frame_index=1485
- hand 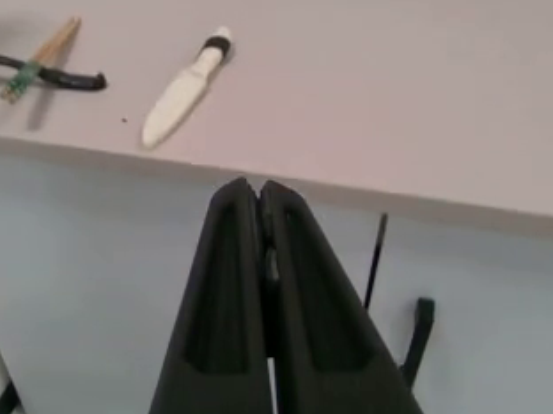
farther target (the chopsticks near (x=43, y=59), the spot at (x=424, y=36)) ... spot at (x=424, y=36)
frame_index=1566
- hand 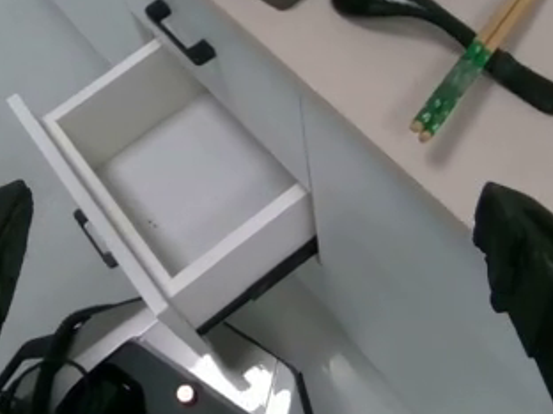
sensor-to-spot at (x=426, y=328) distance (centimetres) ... 58.6
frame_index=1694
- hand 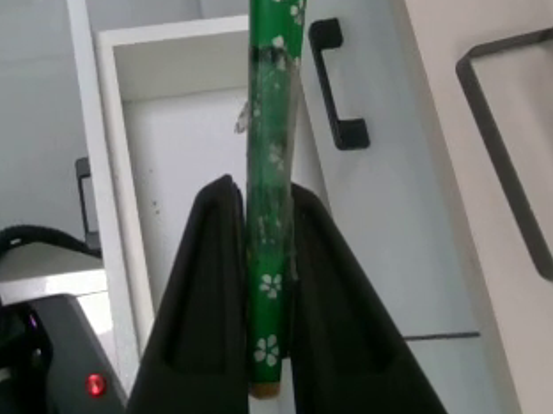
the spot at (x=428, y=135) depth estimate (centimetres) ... 30.5
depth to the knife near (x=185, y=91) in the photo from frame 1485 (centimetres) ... 45.6
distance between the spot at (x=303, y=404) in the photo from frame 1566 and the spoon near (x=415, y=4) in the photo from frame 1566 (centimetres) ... 64.2
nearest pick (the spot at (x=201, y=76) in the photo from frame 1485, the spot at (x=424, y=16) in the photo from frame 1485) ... spot at (x=201, y=76) in the photo from frame 1485
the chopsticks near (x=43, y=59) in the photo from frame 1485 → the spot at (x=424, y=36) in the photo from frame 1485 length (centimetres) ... 36.5
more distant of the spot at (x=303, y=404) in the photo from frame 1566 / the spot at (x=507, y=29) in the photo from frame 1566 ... spot at (x=303, y=404) in the photo from frame 1566
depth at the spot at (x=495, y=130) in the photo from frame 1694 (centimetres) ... 28.7
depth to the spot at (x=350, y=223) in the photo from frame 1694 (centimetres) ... 47.8
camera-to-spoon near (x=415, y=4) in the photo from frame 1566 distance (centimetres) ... 36.7
